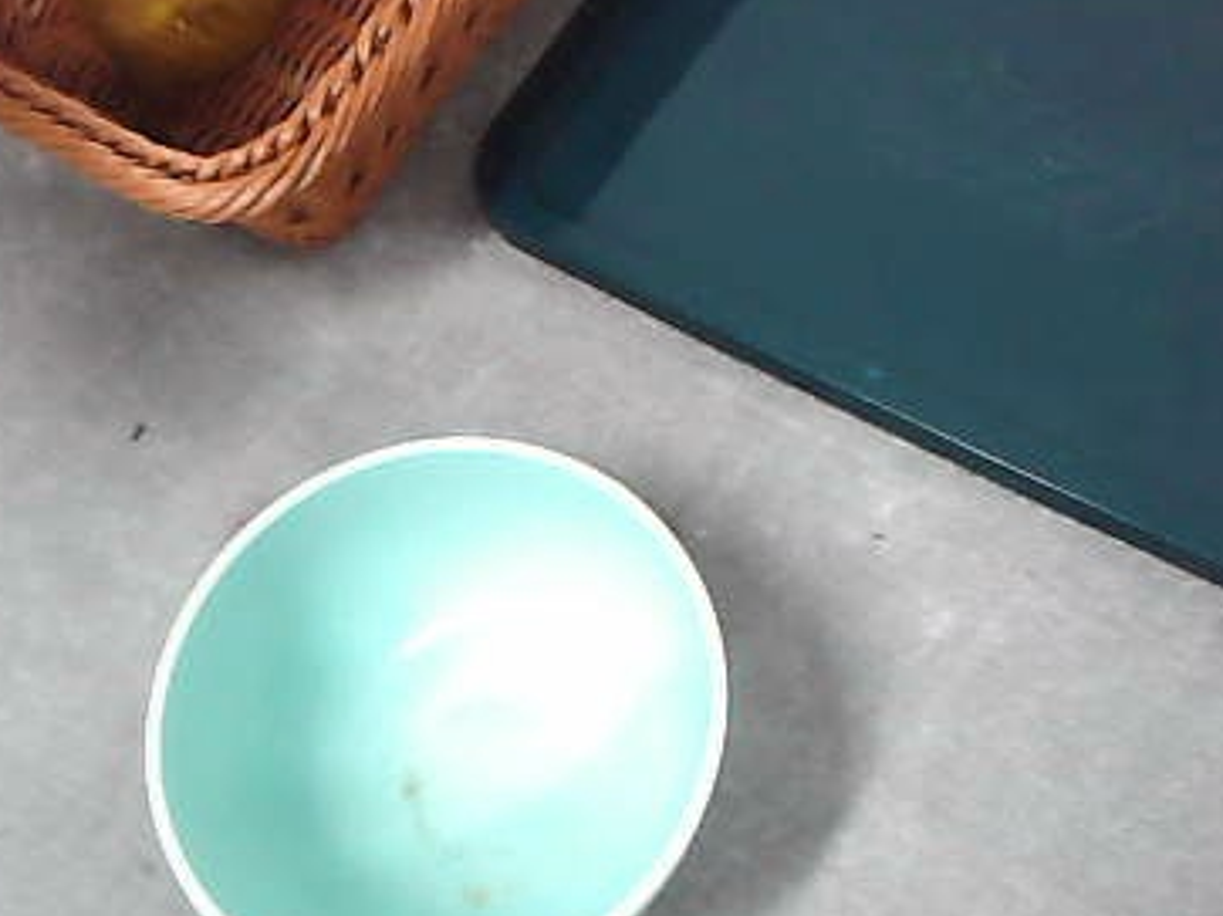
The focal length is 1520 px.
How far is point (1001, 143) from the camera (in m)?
0.380
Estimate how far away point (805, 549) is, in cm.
35.7
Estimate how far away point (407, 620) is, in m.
0.360
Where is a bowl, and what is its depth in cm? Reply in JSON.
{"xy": [440, 714], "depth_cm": 36.3}
